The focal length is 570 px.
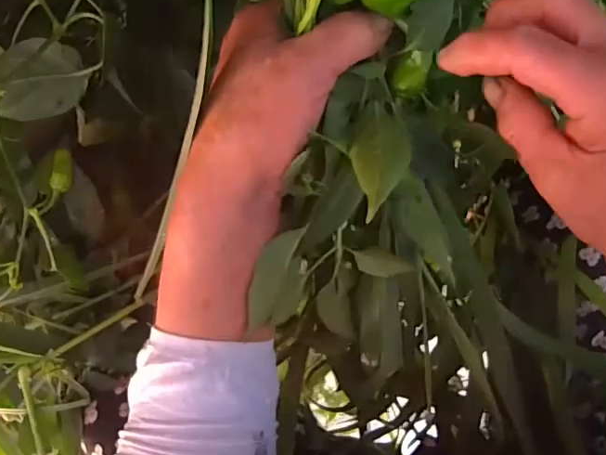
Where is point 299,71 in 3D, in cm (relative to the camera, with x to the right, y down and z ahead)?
(-0.2, -6.3, 22.5)

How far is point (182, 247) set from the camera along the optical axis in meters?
0.245

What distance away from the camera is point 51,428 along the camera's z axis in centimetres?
32.7

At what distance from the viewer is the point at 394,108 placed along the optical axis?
265 mm

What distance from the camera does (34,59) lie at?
0.276 m

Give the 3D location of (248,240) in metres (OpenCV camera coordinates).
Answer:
(-0.024, 0.006, 0.255)

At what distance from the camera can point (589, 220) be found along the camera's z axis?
21.3 cm

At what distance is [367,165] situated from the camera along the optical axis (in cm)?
23.6

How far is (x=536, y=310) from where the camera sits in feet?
1.182

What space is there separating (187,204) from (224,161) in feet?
0.085

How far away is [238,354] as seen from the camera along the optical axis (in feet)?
0.856

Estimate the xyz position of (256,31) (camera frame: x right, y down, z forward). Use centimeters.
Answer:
(-2.1, -8.5, 23.8)

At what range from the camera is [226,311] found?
0.837 ft
